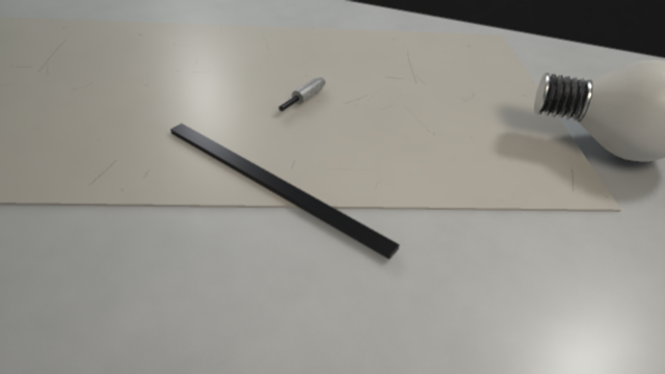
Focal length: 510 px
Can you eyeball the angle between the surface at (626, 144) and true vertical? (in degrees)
19 deg

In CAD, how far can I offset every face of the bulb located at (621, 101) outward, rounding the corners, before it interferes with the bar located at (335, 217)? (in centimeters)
13.3 cm

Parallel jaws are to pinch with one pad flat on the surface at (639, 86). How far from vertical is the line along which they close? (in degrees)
43 deg

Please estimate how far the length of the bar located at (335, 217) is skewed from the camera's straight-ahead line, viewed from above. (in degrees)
56 deg

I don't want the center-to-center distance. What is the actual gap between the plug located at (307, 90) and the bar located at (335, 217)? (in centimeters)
5.0 cm

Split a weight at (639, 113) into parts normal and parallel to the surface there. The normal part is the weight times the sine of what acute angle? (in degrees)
22 deg

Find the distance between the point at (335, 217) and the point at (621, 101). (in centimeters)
17.4 cm

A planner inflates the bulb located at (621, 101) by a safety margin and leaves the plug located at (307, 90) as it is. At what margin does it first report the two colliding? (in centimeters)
13.8 cm

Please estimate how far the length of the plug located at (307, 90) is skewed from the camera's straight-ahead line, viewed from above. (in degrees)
31 deg

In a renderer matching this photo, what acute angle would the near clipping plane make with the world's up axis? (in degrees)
41 deg

